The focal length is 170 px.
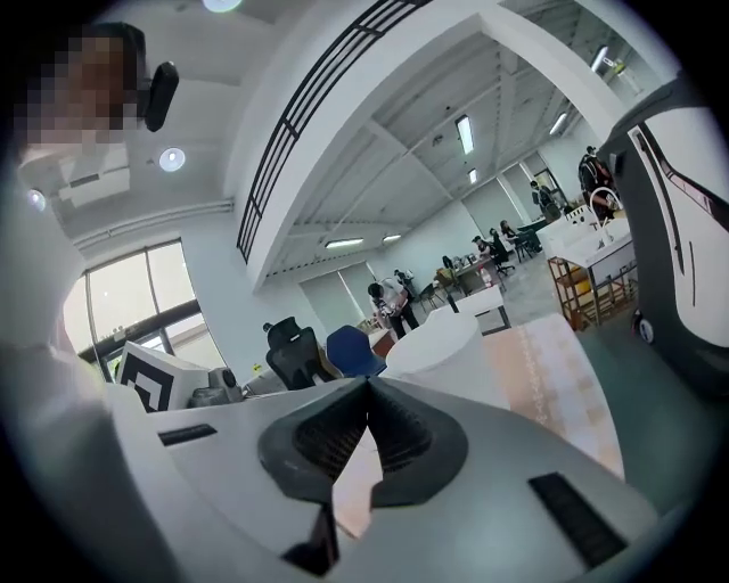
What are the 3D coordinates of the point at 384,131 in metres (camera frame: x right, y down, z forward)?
(0.198, -1.774, 1.502)

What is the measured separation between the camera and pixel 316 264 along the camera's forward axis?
480.7 cm

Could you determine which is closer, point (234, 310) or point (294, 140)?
point (294, 140)

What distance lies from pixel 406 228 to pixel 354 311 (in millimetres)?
3136

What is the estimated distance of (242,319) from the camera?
3223 millimetres

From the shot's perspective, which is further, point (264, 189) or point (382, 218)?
point (382, 218)

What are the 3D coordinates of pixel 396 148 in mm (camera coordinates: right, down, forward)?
(402, -1889, 1881)

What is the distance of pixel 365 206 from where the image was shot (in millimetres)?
3413

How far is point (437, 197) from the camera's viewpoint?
187.12 inches

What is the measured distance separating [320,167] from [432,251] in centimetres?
470.5

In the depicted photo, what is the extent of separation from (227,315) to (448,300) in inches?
158.03

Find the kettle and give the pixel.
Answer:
(450, 339)

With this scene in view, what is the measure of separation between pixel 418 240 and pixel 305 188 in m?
4.60

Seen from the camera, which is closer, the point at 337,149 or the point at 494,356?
the point at 494,356

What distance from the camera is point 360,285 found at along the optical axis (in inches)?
216.73

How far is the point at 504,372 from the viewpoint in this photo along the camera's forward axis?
0.34 meters

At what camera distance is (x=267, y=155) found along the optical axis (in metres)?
2.03

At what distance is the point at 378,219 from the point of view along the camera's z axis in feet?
14.44
